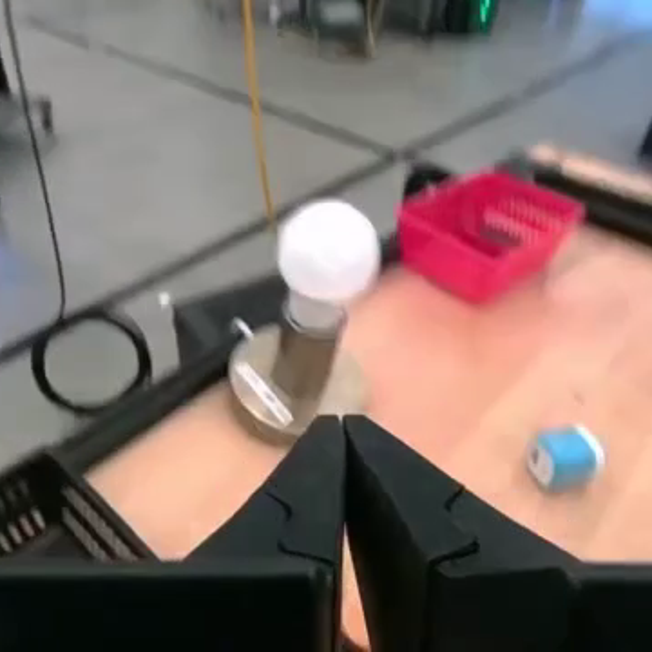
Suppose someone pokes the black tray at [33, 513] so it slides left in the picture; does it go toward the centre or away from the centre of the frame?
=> away from the centre
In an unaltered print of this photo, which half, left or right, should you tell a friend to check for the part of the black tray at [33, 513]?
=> left
